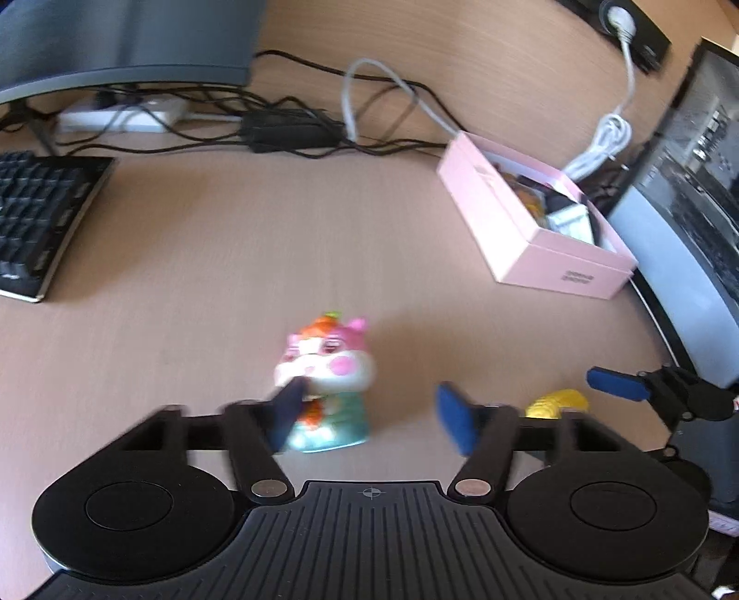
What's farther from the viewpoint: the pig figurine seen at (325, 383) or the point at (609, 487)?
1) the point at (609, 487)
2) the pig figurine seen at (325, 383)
2) the pig figurine seen at (325, 383)
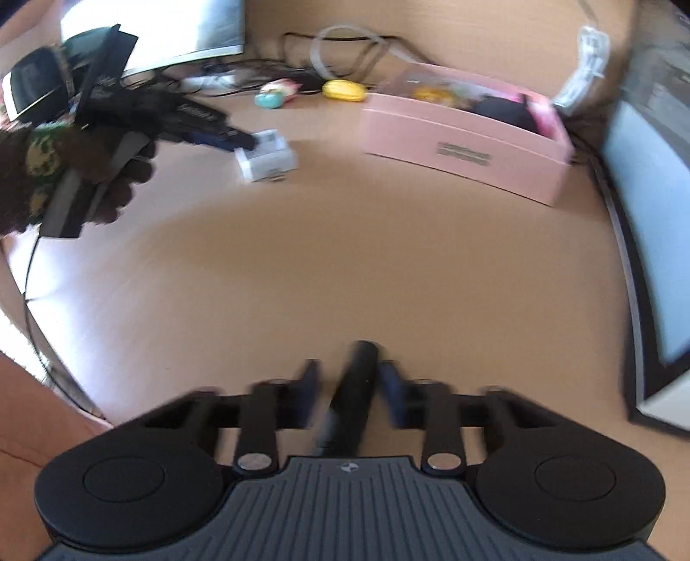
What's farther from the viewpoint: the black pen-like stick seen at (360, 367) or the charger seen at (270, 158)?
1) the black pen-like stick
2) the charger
2) the charger
